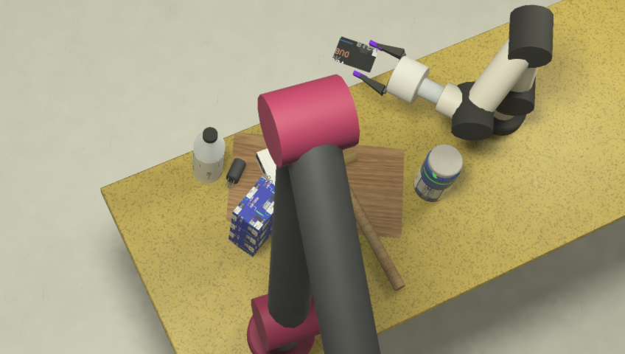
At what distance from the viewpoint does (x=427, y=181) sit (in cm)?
231.4

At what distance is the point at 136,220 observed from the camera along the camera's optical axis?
2307 millimetres

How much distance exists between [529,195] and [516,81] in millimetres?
324

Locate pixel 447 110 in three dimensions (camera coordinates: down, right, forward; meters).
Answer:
(-0.135, 0.275, 2.266)

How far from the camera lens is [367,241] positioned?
2350 mm

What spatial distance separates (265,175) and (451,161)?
0.391m

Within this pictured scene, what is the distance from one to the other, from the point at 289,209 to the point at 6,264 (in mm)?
1443

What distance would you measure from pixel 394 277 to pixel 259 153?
1.263ft

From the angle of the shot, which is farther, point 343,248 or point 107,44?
point 107,44

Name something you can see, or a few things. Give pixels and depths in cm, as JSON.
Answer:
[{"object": "jar", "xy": [438, 172], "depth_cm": 226.3}, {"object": "box", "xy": [253, 217], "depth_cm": 215.5}]

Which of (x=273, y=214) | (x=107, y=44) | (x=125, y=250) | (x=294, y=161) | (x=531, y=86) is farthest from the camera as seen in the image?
(x=107, y=44)

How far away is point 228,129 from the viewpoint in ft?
10.189

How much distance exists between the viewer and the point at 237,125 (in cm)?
311.3

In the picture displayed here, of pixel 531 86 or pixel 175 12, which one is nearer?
pixel 531 86

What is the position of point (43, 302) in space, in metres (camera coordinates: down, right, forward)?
(0.321, -0.692, 2.866)

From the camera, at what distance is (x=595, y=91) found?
2550 mm

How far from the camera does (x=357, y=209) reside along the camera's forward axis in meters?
2.346

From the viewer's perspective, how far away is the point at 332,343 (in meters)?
1.543
